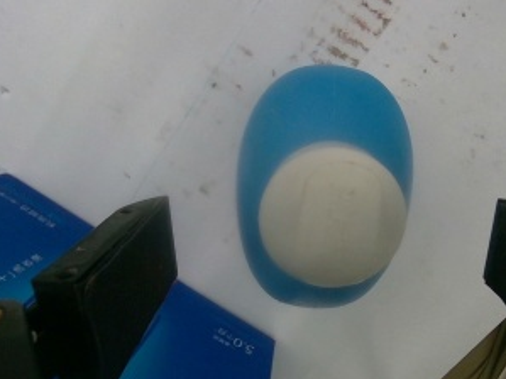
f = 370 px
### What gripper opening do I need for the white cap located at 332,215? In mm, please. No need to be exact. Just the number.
32

